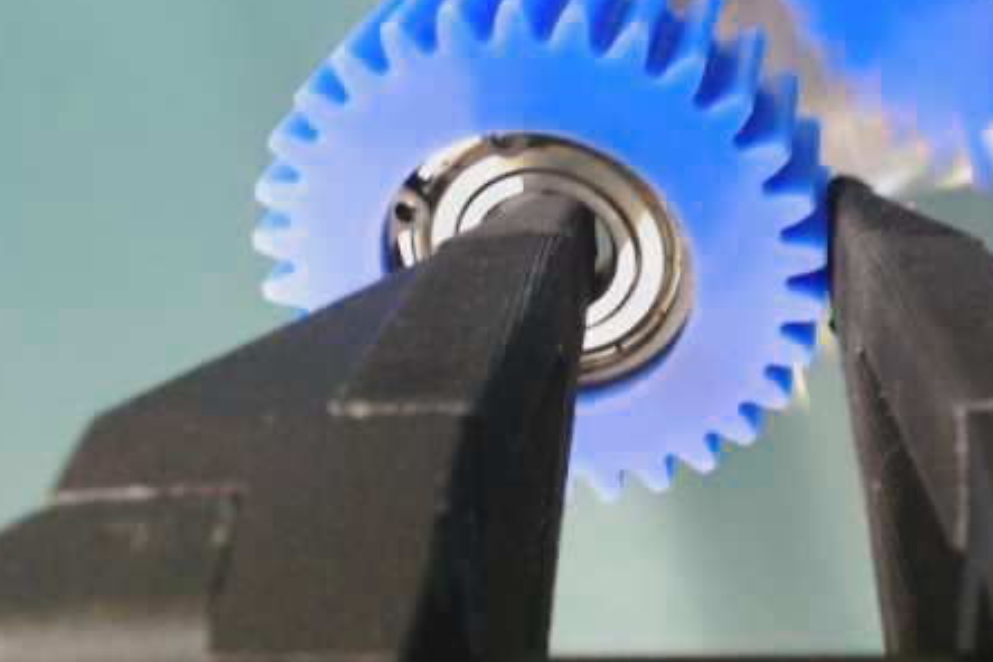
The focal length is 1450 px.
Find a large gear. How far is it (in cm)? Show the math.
Pixel: (596, 86)
Endpoints: (334, 53), (813, 336)
Size in pixels = √((813 − 334)² + (336 − 53)²) = 556 px
True size ≈ 6.1 cm
Distance = focal length × true size / size in pixels = 1450 × 6.1 / 556 = 15.9 cm
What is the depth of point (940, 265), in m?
0.122
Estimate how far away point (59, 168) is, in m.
0.304
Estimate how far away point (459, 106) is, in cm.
15.3
